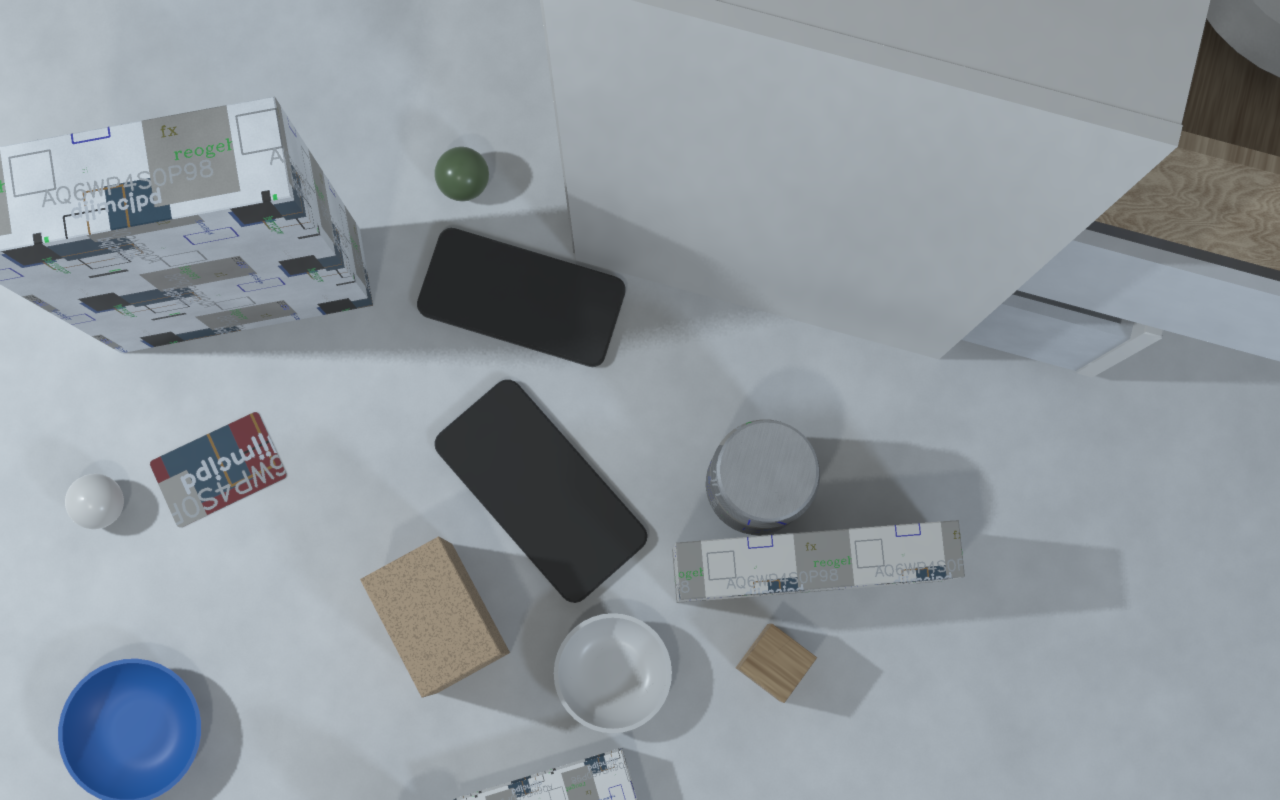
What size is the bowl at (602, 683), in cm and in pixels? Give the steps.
Real span ≈ 8.2 cm
Opposite edges: (571, 715), (654, 631)
Span in pixels = √((654 - 571)² + (715 - 631)²) = 118 px
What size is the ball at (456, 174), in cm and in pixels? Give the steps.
Real span ≈ 3.9 cm
Opposite edges: (434, 174), (488, 174)
Span in pixels = 488 - 434 = 54 px
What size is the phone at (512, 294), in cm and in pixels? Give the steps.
Real span ≈ 14.3 cm
Opposite edges: (428, 268), (614, 325)
Span in pixels = √((614 - 428)² + (325 - 268)²) = 195 px
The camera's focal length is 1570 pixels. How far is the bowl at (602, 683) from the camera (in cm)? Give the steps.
Depth = focal length · real span / span in pixels = 1570 · 8.2 / 118 = 109.1 cm
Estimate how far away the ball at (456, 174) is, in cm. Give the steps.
Depth = focal length · real span / span in pixels = 1570 · 3.9 / 54 = 113.4 cm
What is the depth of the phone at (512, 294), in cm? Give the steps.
Depth = focal length · real span / span in pixels = 1570 · 14.3 / 195 = 115.1 cm
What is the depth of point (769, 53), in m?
0.68
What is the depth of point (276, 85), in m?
1.18
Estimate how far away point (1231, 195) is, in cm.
73.7
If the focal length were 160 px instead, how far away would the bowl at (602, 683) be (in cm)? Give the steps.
Depth = focal length · real span / span in pixels = 160 · 8.2 / 118 = 11.1 cm
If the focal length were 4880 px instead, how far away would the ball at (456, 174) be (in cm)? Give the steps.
Depth = focal length · real span / span in pixels = 4880 · 3.9 / 54 = 352.4 cm
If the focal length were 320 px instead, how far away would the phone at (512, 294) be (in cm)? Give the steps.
Depth = focal length · real span / span in pixels = 320 · 14.3 / 195 = 23.5 cm
